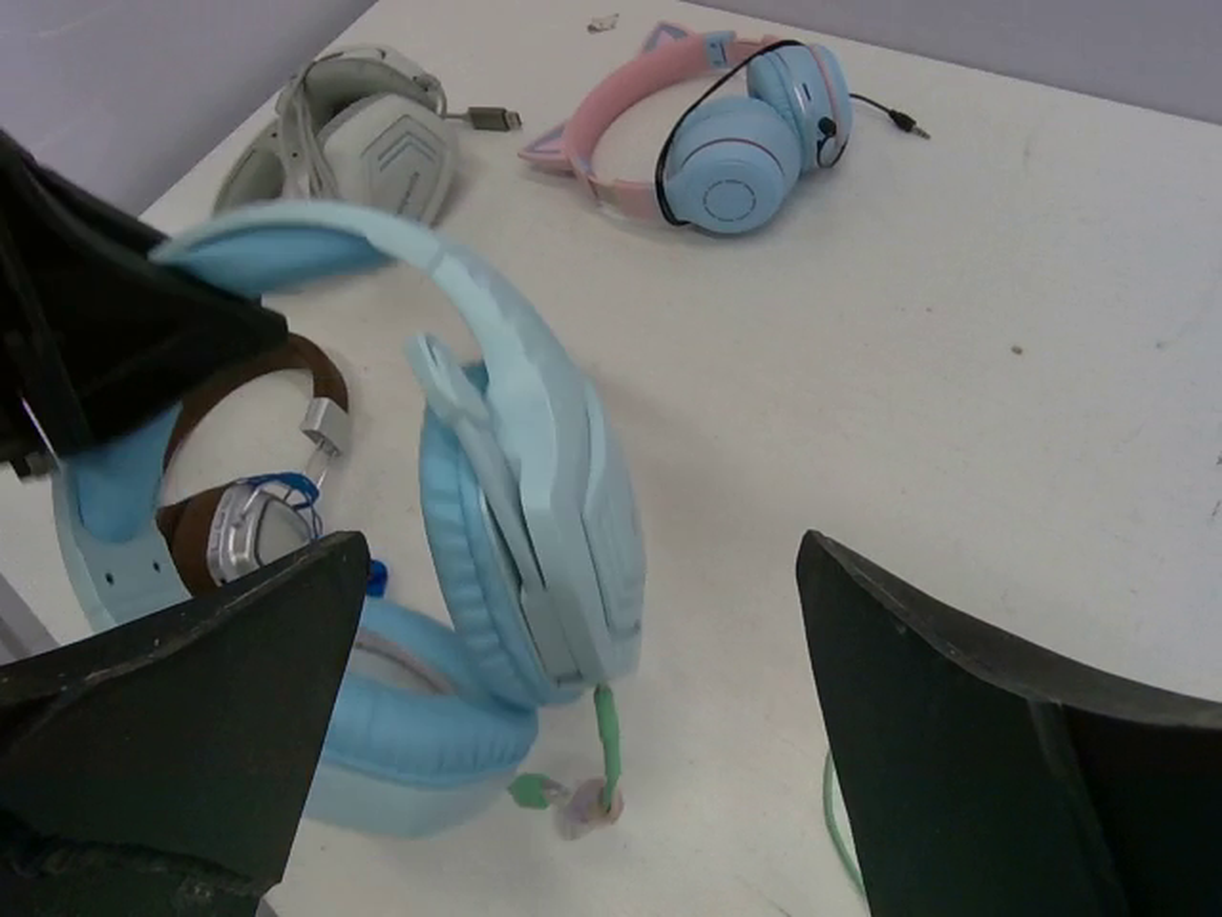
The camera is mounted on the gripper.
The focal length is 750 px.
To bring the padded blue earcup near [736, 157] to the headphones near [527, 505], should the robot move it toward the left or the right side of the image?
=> Left
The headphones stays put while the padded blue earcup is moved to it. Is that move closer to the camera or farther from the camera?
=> Closer
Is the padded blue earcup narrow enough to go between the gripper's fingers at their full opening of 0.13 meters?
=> Yep
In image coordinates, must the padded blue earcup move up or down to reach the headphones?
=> Down
